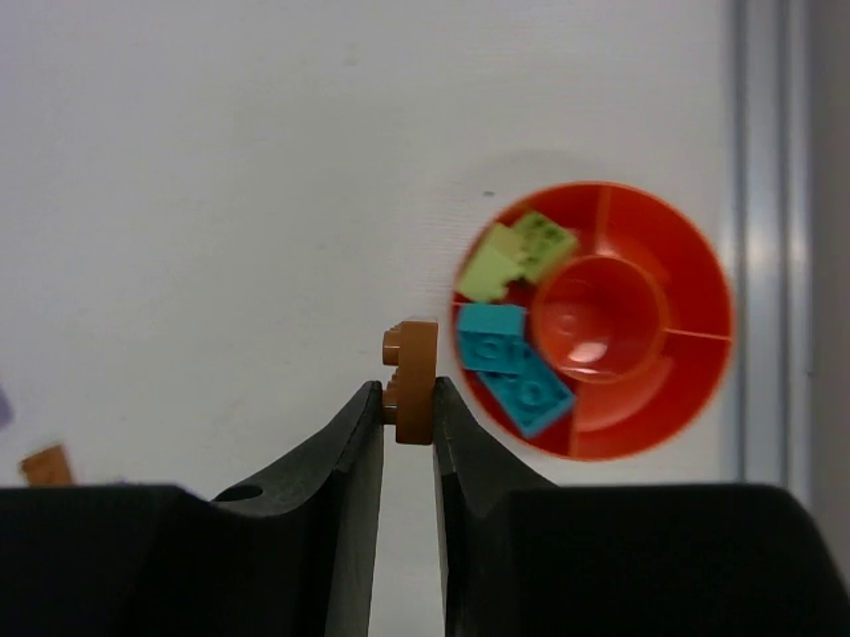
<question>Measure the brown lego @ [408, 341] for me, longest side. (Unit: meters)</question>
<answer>It's about 0.032 meters long.</answer>
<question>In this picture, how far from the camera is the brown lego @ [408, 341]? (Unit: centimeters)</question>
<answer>Looks like 13.8 centimeters.</answer>
